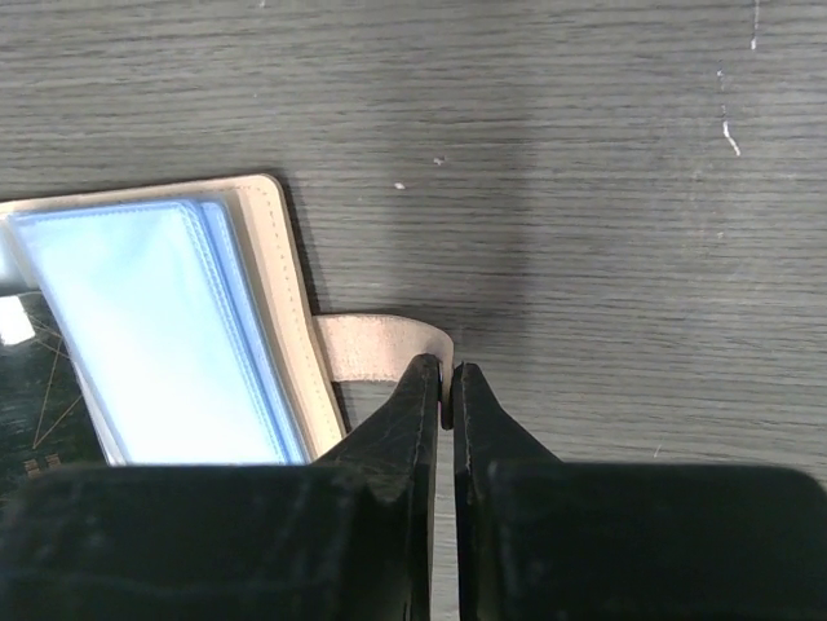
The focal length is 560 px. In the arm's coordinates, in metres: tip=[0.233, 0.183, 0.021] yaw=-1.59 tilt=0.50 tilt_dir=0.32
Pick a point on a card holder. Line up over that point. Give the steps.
Card holder: pixel (137, 265)
Spot straight below the gripper: (454, 356)
Error right in the picture ≈ -0.084 m
Error up in the picture ≈ 0.027 m
Picture right, in the arm's axes = (cos(yaw), sin(yaw)) = (cos(-1.59), sin(-1.59)) = (-0.019, -1.000)
Picture up, in the arm's axes = (-sin(yaw), cos(yaw)) = (1.000, -0.019)
Move = error right * picture right + error up * picture up = -0.084 * (-0.019, -1.000) + 0.027 * (1.000, -0.019) = (0.029, 0.083) m
New position = tip + move = (0.233, 0.183) + (0.029, 0.083) = (0.262, 0.266) m
Length of the move = sqrt(0.029^2 + 0.083^2) = 0.088 m
Lined up before the move (within 0.02 m)? 0.088 >= 0.02, so no
